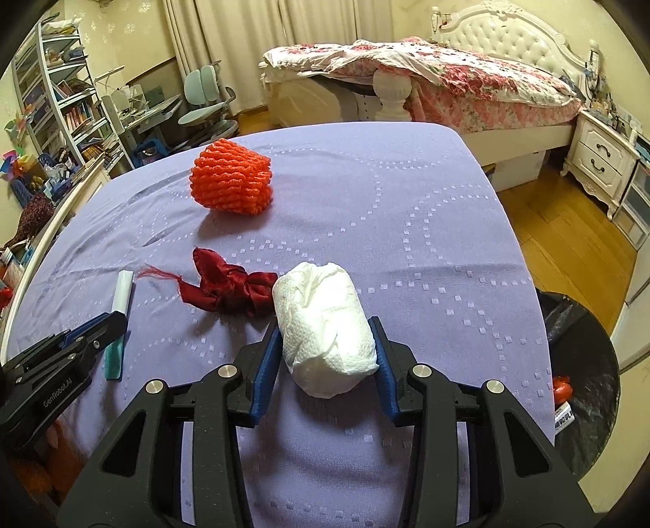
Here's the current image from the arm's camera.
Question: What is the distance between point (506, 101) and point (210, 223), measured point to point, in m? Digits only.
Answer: 0.977

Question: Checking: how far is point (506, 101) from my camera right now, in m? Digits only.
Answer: 0.569

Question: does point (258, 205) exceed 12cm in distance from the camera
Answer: Yes

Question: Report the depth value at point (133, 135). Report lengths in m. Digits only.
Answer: 1.378

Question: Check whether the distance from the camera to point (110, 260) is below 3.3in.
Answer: No

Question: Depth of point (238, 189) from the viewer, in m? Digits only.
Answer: 0.181

